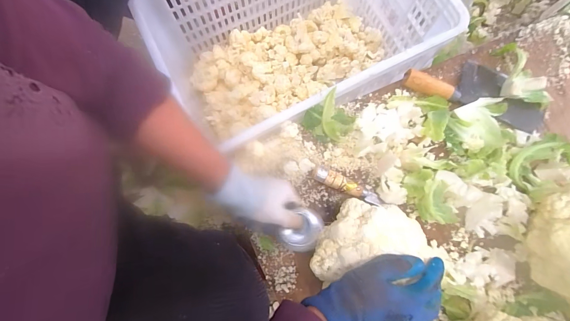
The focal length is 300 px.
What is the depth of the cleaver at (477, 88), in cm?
53.0
